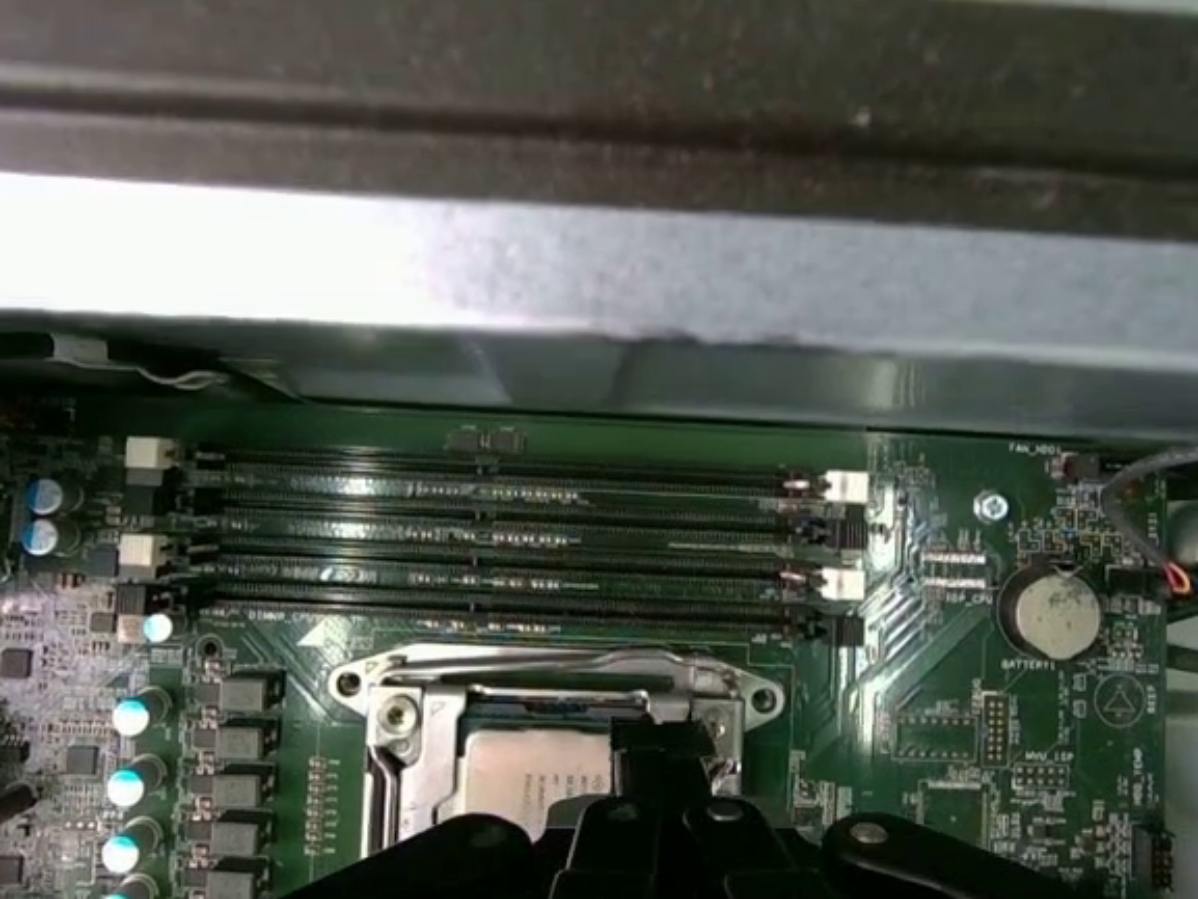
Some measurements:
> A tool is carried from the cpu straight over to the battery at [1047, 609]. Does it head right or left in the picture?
right
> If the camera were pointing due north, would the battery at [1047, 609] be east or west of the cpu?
east
